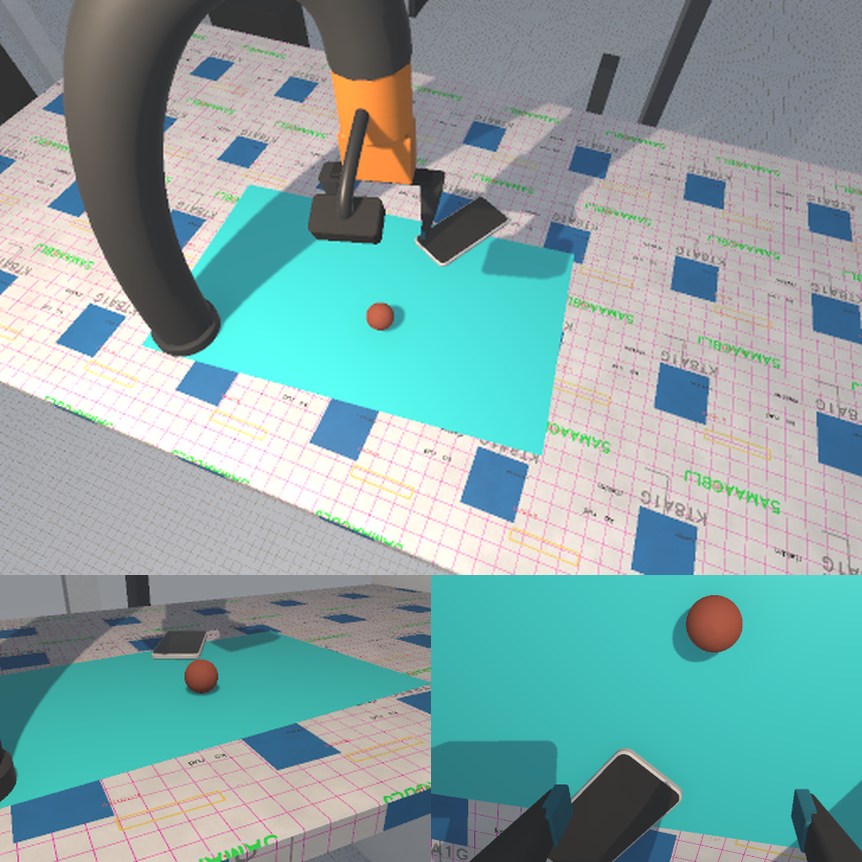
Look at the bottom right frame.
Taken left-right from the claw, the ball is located 1.4 centimetres right.
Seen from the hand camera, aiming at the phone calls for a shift down.
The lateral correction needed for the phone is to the left.
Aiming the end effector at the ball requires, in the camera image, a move up.
